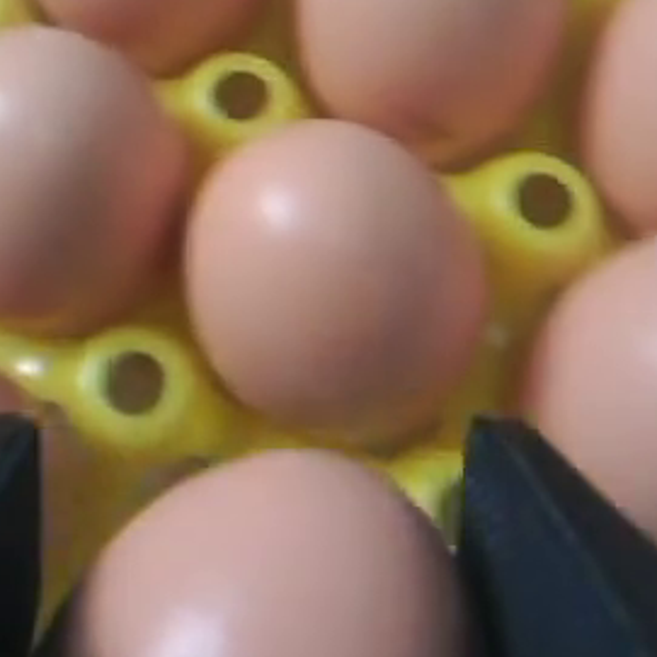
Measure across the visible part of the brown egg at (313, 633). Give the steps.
Real size ≈ 3.2 cm
Endpoints: (73, 633), (459, 633)
Apparent size = 459 - 73 = 386 px
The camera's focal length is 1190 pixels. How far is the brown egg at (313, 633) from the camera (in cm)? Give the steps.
Depth = focal length · real size / apparent size = 1190 · 3.2 / 386 = 9.9 cm
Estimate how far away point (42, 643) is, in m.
0.105
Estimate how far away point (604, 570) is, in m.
0.088
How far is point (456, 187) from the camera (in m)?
0.188
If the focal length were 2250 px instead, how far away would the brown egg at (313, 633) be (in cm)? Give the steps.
Depth = focal length · real size / apparent size = 2250 · 3.2 / 386 = 18.7 cm
